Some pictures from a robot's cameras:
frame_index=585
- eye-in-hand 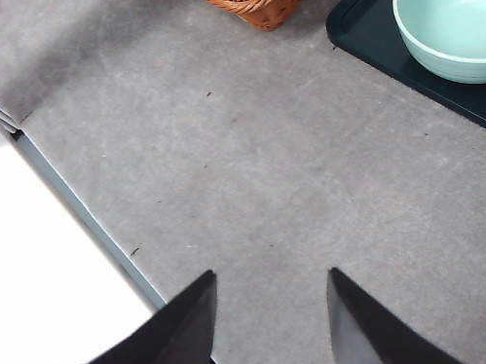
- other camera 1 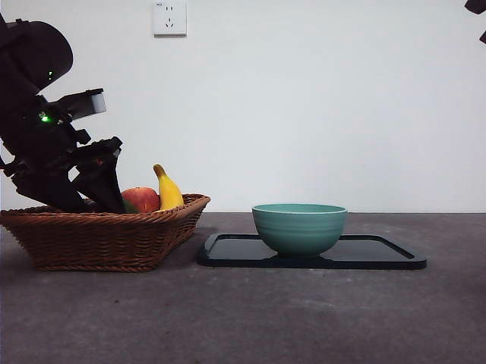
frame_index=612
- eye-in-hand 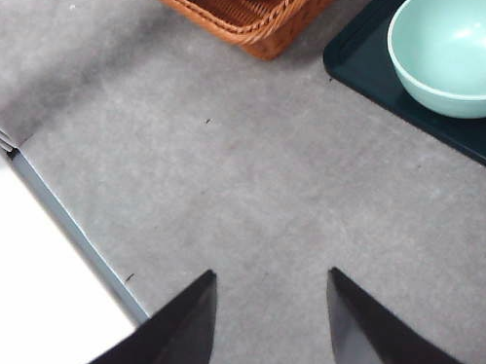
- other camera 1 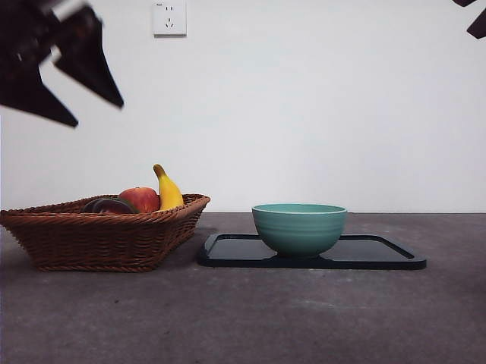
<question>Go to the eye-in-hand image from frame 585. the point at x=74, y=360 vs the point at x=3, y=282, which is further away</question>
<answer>the point at x=3, y=282</answer>
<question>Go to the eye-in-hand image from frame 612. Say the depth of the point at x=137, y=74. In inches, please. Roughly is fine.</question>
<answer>19 inches</answer>
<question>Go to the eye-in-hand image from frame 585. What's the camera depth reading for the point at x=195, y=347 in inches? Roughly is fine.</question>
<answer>4 inches</answer>
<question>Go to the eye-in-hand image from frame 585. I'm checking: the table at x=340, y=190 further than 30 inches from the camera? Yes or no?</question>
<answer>no</answer>
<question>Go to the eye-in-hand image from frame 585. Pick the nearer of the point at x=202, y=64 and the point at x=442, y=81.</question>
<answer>the point at x=442, y=81</answer>
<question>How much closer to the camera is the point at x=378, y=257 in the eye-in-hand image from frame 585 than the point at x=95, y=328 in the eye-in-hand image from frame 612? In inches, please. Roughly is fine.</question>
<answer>2 inches</answer>
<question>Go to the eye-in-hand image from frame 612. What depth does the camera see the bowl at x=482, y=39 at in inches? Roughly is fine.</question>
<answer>14 inches</answer>
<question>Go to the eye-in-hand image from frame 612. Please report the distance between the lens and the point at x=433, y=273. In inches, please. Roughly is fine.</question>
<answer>12 inches</answer>
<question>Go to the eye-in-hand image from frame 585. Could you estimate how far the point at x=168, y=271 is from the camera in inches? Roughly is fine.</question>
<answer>14 inches</answer>
